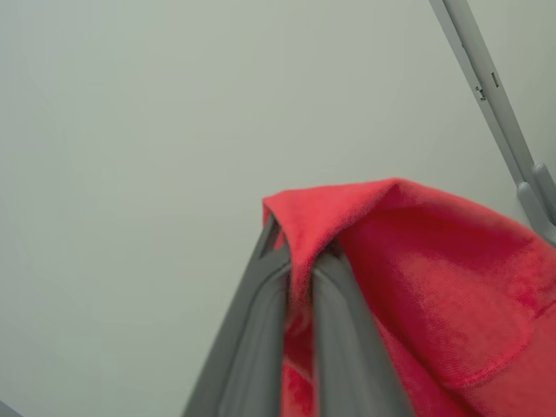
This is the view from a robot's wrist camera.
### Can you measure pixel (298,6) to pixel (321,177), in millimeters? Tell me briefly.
Approximately 288mm.

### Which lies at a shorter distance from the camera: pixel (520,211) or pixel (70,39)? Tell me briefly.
Pretty sure it's pixel (70,39).

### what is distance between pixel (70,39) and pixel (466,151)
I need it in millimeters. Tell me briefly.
approx 736mm

